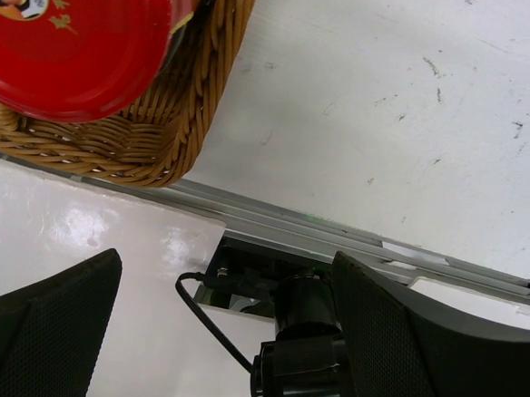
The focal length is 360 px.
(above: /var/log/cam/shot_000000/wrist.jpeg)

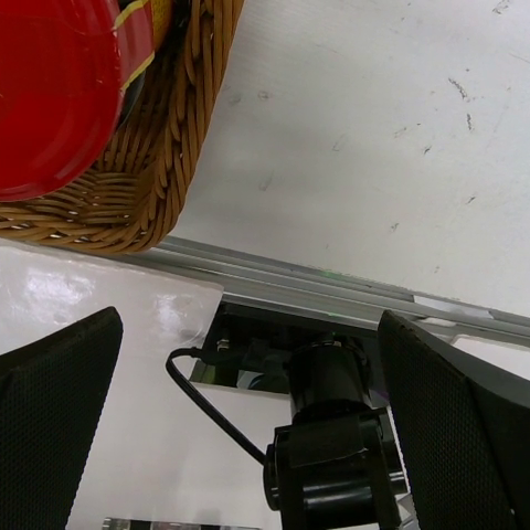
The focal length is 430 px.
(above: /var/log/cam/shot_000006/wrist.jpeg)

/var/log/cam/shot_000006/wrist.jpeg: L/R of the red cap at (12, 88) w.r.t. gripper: Left
